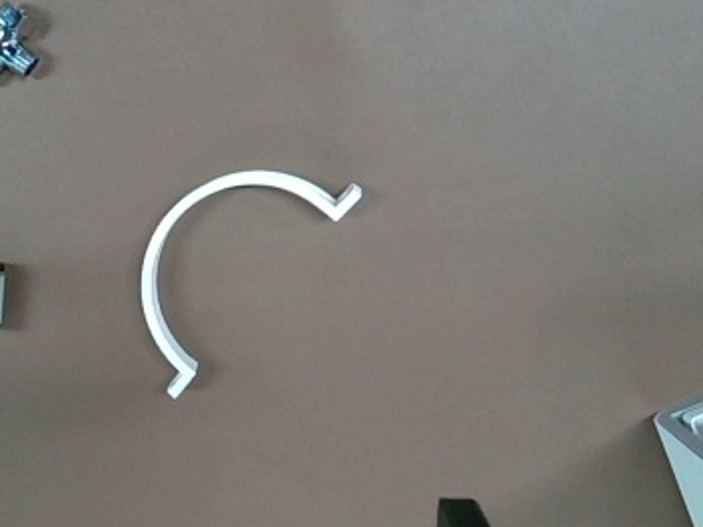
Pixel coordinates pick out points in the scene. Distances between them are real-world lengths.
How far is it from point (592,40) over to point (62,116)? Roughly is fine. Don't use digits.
three hundred seventy-one millimetres

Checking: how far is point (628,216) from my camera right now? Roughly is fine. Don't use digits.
five hundred seventy-five millimetres

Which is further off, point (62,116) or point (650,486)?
point (650,486)

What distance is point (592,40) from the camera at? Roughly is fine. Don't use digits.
five hundred forty-eight millimetres

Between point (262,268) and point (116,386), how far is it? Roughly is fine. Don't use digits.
one hundred forty millimetres

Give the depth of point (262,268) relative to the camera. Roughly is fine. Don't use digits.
five hundred fifty-six millimetres

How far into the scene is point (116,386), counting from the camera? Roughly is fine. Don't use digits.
five hundred sixty-two millimetres

